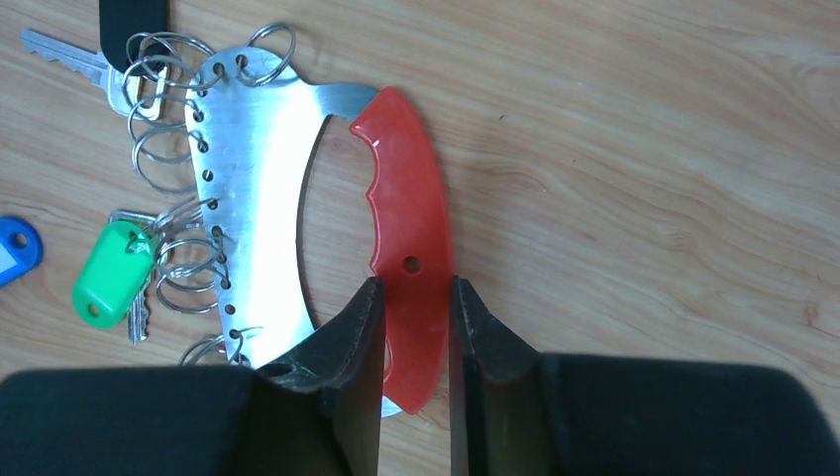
Q: Would a rightward sideways sweep of the gripper, in the camera's view, be the direction that could clip the blue tag at (22, 247)?
1: yes
2: no
A: 2: no
Q: Turn this picture through a half turn: is the blue tag at (22, 247) then on the right or left of it?
1: left
2: right
A: 2: right
